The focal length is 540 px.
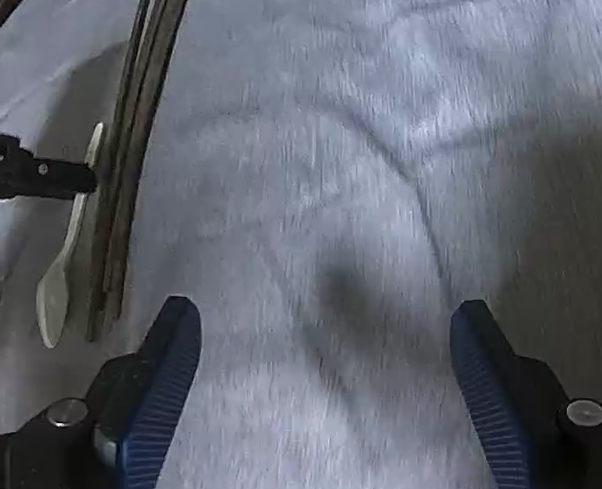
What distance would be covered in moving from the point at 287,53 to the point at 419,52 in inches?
2.85

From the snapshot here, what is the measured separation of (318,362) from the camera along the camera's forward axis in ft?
0.608

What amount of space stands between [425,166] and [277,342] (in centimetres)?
8.3

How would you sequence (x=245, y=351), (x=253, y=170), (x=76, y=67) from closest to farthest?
(x=245, y=351) → (x=253, y=170) → (x=76, y=67)

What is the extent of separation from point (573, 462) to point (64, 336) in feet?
0.862

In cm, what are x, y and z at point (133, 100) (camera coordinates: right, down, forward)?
(-10.1, -8.4, 30.3)

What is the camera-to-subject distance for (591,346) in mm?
137

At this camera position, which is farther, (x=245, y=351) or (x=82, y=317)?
(x=82, y=317)

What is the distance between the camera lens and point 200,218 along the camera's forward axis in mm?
242

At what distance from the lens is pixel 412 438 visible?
0.519 feet

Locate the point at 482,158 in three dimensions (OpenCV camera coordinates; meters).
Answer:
(0.062, -0.028, 0.175)

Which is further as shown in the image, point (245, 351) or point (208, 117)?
point (208, 117)

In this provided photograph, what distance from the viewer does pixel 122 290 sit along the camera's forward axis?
257 mm

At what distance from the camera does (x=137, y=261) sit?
0.257 metres

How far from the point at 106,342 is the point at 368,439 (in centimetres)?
14.5

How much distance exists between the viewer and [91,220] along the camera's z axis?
292mm

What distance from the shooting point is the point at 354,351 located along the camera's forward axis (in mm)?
179
